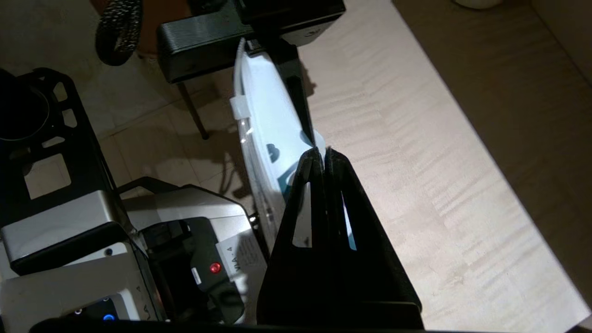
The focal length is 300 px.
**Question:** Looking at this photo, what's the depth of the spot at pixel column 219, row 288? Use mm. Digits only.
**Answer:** 755

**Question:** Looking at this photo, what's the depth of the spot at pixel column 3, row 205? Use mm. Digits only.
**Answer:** 436

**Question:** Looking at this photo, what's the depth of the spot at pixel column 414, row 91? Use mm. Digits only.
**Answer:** 314

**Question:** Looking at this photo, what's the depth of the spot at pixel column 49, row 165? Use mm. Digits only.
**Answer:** 473

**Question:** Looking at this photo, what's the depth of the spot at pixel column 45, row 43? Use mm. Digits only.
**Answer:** 1200

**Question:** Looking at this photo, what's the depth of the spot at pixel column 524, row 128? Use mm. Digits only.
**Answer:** 311

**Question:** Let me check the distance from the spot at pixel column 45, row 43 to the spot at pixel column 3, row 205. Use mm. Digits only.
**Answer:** 1117

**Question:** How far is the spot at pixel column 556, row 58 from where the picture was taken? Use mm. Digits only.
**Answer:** 332

